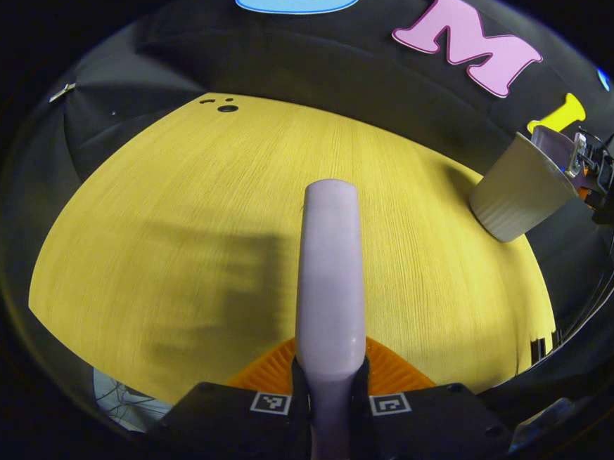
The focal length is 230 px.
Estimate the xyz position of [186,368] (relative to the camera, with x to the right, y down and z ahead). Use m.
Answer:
(-0.117, 0.142, 0.148)

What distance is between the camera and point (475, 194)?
414mm

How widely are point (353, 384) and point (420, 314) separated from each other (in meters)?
0.197

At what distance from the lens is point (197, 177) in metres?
0.299

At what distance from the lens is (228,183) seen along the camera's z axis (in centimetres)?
30.2

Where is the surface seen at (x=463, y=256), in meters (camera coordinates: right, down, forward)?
(0.270, 0.051, 0.320)

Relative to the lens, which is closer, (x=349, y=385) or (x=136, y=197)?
(x=349, y=385)

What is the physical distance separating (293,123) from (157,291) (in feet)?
1.505

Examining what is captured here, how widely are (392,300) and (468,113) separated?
0.600m

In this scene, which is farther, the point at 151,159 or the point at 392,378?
the point at 151,159

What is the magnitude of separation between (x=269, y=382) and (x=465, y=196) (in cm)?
59.0

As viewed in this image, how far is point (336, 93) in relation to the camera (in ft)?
1.596

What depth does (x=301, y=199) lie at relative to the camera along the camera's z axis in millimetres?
312

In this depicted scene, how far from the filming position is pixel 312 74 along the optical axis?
1.442ft

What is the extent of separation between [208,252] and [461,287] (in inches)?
14.00

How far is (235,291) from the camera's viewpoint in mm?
212

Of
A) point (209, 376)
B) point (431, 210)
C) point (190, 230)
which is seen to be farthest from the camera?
point (431, 210)

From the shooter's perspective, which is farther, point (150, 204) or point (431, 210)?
point (431, 210)

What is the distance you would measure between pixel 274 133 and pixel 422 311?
436 mm

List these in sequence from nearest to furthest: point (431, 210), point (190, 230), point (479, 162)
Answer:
point (190, 230)
point (431, 210)
point (479, 162)

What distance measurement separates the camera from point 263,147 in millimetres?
375

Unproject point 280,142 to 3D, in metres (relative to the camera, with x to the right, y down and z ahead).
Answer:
(-0.052, -0.190, 0.399)

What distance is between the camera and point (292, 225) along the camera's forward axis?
0.281m
